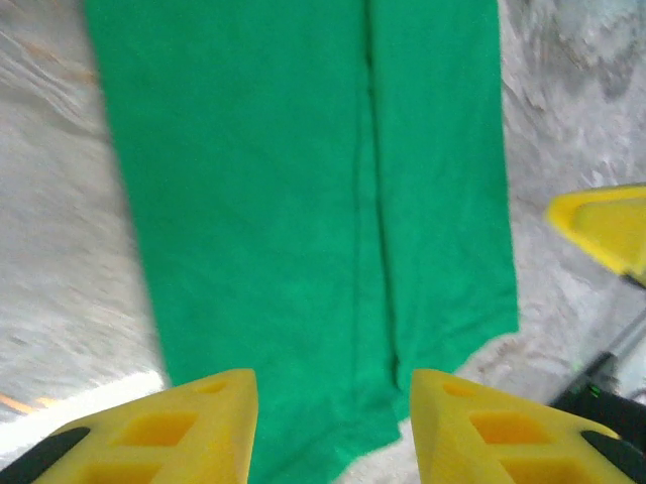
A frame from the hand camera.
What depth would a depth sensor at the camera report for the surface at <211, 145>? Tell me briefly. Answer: That's 13.9 cm.
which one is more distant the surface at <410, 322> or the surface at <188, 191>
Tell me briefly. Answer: It would be the surface at <410, 322>.
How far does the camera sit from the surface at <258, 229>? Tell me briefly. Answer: Somewhere near 15.6 cm.
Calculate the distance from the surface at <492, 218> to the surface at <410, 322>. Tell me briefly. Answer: That's roughly 10.2 cm.
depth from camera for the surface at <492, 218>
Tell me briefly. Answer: The depth is 27.0 cm.
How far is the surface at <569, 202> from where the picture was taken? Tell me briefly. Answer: The surface at <569, 202> sits about 23.6 cm away.
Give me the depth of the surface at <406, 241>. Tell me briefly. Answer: 21.3 cm from the camera.
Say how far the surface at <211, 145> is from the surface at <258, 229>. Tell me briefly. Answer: It's about 3.6 cm.
